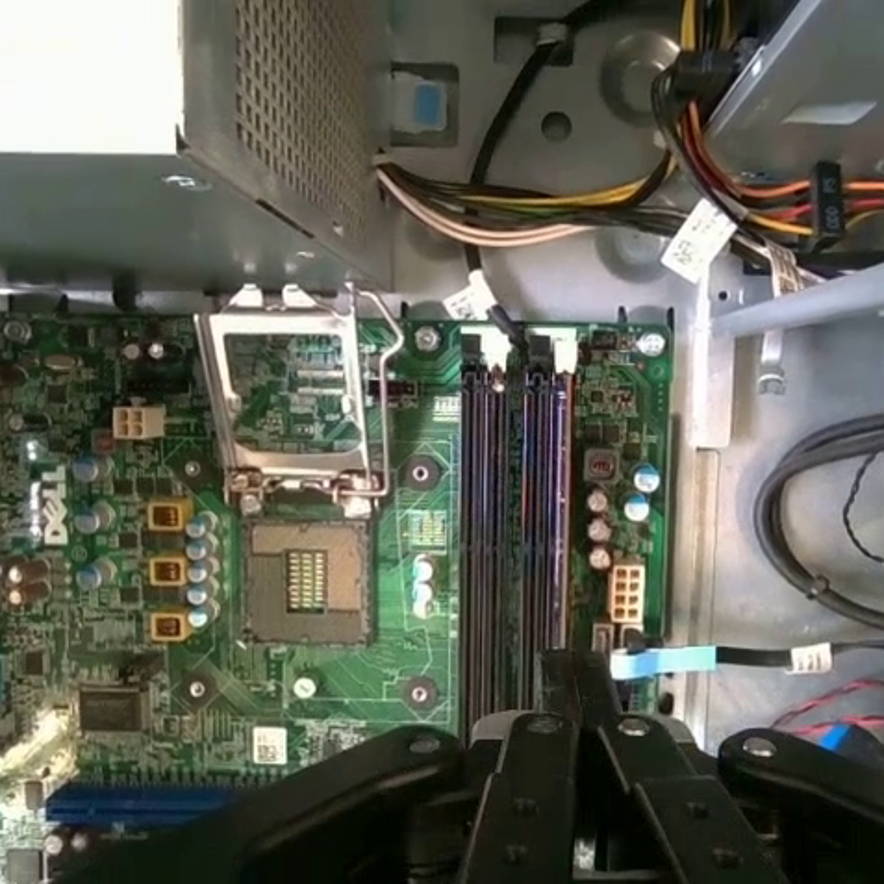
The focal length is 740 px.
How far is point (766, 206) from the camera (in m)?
0.21
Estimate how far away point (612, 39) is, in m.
0.24
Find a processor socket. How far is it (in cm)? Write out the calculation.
Location: (303, 579)
Edges: (247, 582), (367, 582)
Span in the image = 367 - 247 = 120 px
True span ~ 4.0 cm
Depth = focal length * true span / span in the image = 740 * 4.0 / 120 = 24.7 cm
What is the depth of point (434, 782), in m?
0.10
